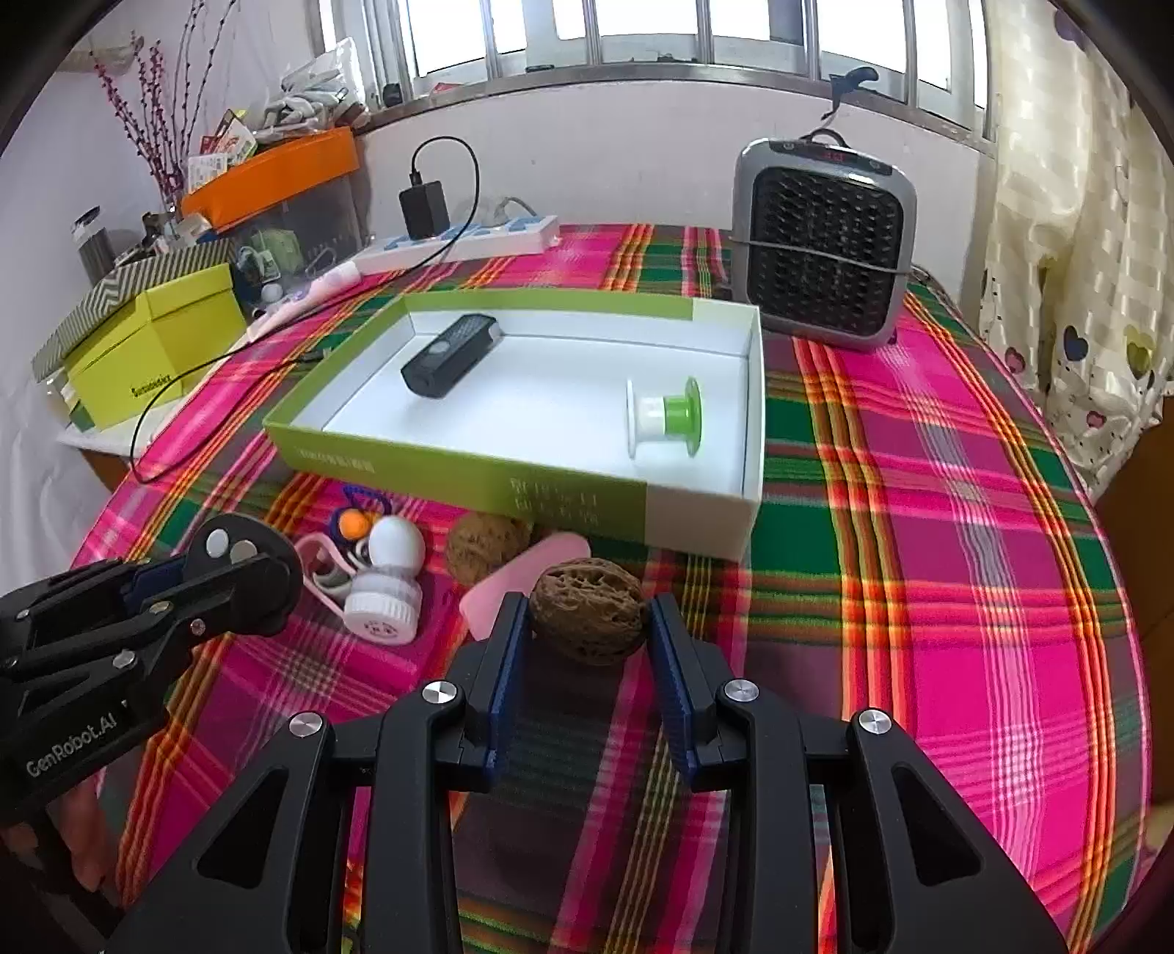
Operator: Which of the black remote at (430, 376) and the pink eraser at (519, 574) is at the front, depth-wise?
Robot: The pink eraser.
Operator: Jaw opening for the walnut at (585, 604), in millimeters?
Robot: 28 mm.
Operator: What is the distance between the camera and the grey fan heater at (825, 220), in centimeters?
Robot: 19.6 cm.
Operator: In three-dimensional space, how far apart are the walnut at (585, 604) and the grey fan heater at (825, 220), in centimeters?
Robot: 24.5 cm.
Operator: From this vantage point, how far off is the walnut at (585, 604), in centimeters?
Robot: 10.5 cm.
